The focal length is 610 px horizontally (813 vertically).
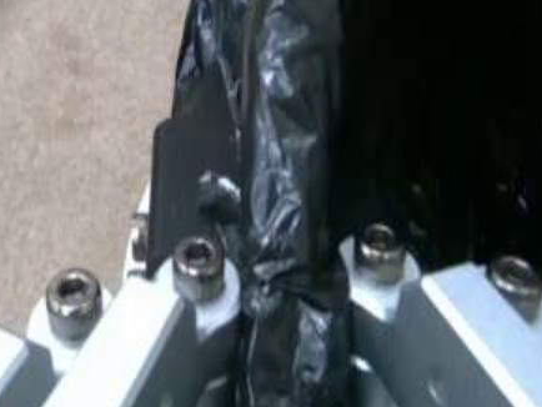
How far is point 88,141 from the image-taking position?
490 millimetres

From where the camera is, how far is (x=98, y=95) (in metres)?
0.507

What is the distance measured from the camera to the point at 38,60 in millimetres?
531

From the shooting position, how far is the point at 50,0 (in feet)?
1.837

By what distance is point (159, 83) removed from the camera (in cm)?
50.6

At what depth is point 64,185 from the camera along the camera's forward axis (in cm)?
47.5

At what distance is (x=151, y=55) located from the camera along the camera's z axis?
51.9 cm
